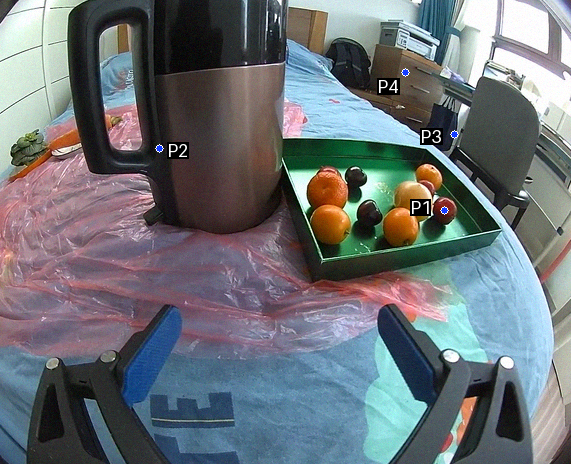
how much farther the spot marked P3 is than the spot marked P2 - 1.15 metres.
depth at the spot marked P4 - 1.22 metres.
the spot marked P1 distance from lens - 0.25 metres.
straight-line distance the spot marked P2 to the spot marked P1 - 0.33 metres.
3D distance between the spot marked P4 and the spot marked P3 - 0.58 metres.
